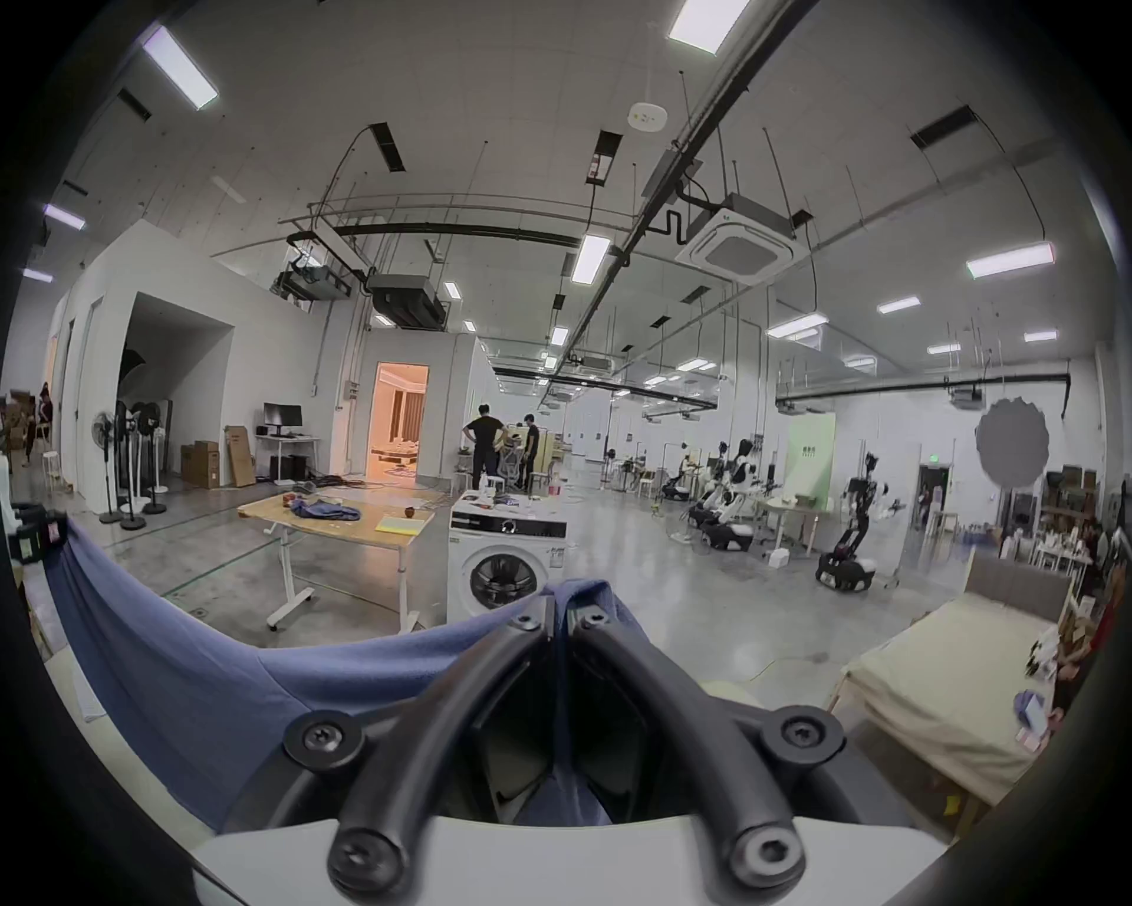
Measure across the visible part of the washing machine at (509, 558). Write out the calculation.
Actual size: about 59.3 cm
Edges: (448, 557), (564, 560)
Apparent size = sqrt((564 - 448)^2 + (560 - 557)^2) = 116 px
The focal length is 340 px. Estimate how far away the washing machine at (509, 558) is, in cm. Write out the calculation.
Distance = focal length * actual size / apparent size = 340 * 59.3 / 116 = 173.8 cm
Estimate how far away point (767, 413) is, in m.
6.33
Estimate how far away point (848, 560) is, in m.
2.72
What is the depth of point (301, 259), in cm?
376.4
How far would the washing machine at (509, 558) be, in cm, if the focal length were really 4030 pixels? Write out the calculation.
Distance = focal length * actual size / apparent size = 4030 * 59.3 / 116 = 2060.2 cm
